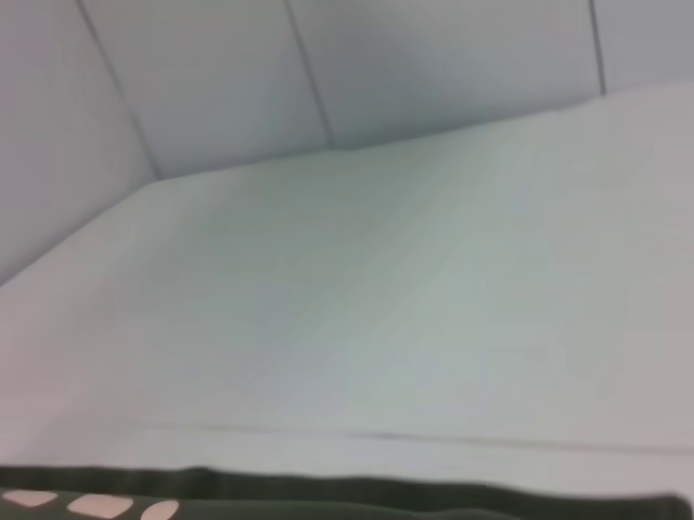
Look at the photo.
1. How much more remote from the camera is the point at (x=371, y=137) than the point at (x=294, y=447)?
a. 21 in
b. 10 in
a
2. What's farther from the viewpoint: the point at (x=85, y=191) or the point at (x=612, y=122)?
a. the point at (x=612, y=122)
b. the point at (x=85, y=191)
b
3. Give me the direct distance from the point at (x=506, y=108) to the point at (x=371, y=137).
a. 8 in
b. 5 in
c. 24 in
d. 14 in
a
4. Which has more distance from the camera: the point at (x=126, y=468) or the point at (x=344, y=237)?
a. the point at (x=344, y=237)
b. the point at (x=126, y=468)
a
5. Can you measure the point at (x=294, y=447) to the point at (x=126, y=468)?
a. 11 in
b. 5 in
b
